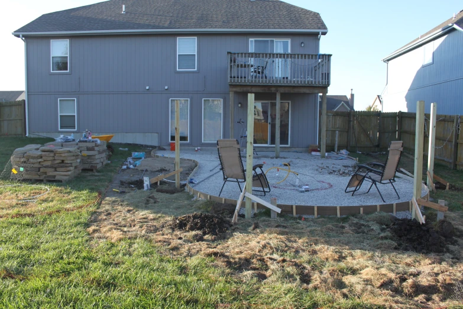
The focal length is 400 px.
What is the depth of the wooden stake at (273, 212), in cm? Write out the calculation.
Edge pixels: (273, 197), (274, 219)
Actual span ~ 31.7 cm
Span in the image = sqrt((274 - 273)**2 + (219 - 197)**2) = 22 px
Distance from the camera = focal length * actual span / span in the image = 400 * 31.7 / 22 = 576.4 cm
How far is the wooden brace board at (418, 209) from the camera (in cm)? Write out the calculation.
Edge pixels: (412, 197), (424, 223)
Actual span ~ 39.3 cm
Span in the image = sqrt((424 - 412)**2 + (223 - 197)**2) = 29 px
Distance from the camera = focal length * actual span / span in the image = 400 * 39.3 / 29 = 542.1 cm
